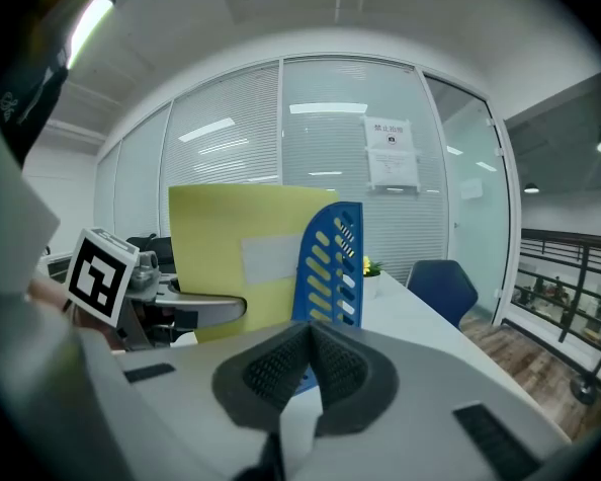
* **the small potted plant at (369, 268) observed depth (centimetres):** 48.4
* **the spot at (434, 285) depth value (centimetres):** 61.0
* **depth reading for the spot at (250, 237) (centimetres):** 17.5
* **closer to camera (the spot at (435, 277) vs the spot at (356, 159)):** spot at (435, 277)
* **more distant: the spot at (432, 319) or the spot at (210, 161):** spot at (210, 161)
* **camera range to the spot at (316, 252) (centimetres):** 19.7
